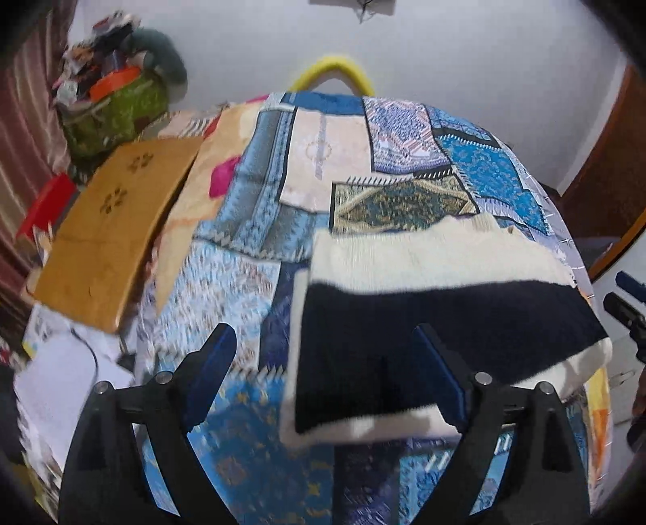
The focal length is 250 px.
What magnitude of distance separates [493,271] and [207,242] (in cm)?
34.1

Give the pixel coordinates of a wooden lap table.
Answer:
(108, 230)

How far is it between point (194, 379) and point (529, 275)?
345 millimetres

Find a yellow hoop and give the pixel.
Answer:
(331, 73)

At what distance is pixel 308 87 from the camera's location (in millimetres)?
1125

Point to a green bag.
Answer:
[116,113]

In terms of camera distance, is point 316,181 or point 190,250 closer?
point 190,250

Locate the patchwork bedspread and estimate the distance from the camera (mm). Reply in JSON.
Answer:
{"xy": [258, 210], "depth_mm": 382}

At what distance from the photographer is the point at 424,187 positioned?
1.368 ft

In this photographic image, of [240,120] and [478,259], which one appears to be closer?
[478,259]

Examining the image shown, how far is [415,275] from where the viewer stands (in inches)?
8.93

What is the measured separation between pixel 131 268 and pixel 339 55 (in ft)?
4.33

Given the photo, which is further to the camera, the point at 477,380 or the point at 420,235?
the point at 420,235

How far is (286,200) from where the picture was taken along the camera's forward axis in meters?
0.41

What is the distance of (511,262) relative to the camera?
233 millimetres

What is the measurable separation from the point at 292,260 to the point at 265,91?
4.256 ft

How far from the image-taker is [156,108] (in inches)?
38.36

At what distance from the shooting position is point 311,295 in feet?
0.63

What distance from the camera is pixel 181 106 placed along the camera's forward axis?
3.755ft

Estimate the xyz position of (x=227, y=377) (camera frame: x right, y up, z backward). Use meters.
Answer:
(-0.097, -0.118, -0.218)

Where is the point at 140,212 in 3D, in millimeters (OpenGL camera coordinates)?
(-360, 94, -384)
